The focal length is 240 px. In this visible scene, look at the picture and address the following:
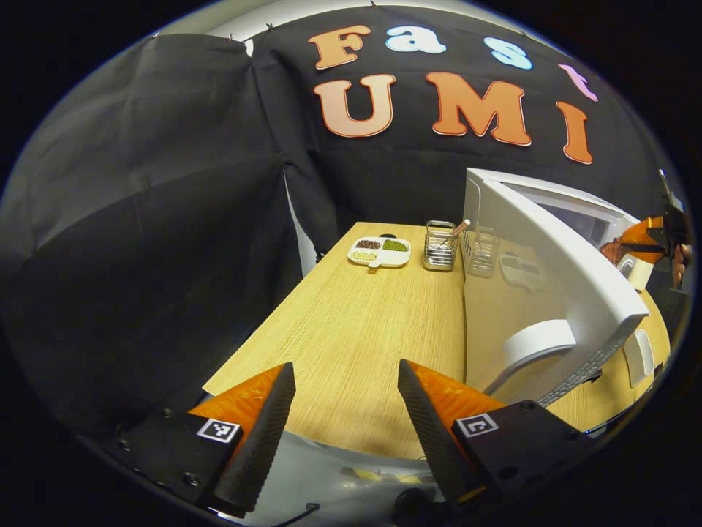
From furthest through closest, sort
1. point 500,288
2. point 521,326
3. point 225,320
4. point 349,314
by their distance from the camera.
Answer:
point 225,320, point 349,314, point 500,288, point 521,326

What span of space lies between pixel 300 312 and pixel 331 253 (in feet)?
0.931

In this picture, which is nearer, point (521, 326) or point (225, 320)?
point (521, 326)

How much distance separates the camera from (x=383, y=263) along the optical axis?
0.577 meters

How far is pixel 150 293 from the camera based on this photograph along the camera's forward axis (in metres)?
0.447

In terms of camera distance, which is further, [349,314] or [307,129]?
[307,129]

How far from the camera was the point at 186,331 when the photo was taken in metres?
0.581

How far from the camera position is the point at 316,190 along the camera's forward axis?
1036 mm

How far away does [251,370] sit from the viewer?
0.296 metres

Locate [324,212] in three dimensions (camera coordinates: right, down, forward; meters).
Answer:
(-0.126, -0.277, 1.091)

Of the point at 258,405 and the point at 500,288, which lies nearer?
the point at 258,405

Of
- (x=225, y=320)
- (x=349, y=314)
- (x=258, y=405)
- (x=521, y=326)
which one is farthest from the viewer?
(x=225, y=320)

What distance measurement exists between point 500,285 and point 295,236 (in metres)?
1.044

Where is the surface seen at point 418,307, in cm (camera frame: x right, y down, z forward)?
(13.0, 9.5, 42.5)

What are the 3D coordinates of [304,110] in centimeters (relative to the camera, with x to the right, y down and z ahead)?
(-18.5, -74.2, 77.8)

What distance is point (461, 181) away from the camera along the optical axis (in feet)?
2.449

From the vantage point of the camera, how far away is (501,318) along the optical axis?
0.651 feet

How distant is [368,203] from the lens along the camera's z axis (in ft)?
3.150

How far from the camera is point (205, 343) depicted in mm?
664

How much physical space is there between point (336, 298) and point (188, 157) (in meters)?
0.604

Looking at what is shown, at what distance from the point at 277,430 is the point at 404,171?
90.8 cm

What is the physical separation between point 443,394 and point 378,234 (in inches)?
29.21

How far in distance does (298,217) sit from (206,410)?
109.8 cm
